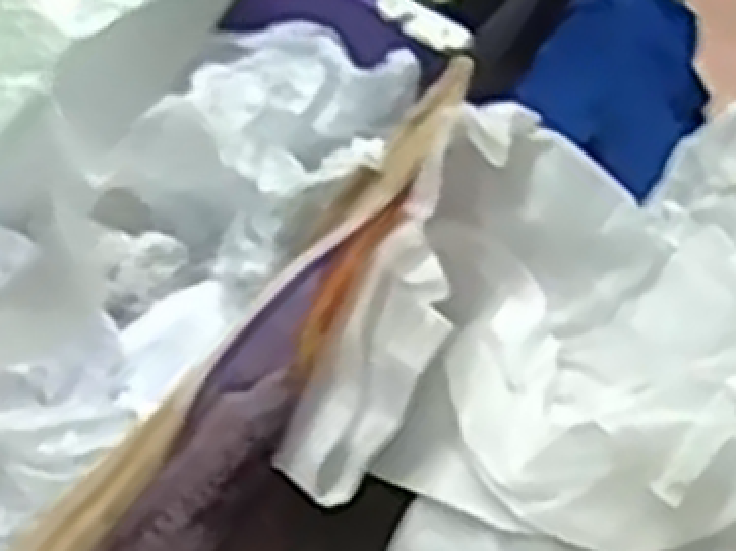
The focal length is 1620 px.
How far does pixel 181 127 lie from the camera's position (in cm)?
59.9

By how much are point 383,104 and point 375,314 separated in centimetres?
8.3

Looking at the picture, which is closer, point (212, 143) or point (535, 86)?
point (212, 143)

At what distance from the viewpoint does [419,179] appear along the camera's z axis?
601 millimetres

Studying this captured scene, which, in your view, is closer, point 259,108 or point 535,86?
point 259,108

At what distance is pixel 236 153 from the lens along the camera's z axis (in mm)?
593

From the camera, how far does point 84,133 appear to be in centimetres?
61.1

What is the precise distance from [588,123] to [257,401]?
22.0 centimetres

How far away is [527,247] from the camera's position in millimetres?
627

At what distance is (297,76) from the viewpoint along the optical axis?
61.6 centimetres

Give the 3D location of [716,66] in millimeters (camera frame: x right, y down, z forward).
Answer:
(169, -102, 780)

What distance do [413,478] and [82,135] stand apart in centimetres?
17.9

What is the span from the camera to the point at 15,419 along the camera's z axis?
0.56m

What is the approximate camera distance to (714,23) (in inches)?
31.32

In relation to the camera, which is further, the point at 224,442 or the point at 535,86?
the point at 535,86

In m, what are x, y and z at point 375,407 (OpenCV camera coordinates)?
(0.003, 0.050, 0.613)

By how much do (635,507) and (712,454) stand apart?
0.139 ft

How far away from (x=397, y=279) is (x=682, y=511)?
13.2cm

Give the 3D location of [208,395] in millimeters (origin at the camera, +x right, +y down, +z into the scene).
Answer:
(-56, 42, 574)

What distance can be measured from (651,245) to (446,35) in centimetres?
11.2

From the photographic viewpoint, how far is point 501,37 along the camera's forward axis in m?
0.79
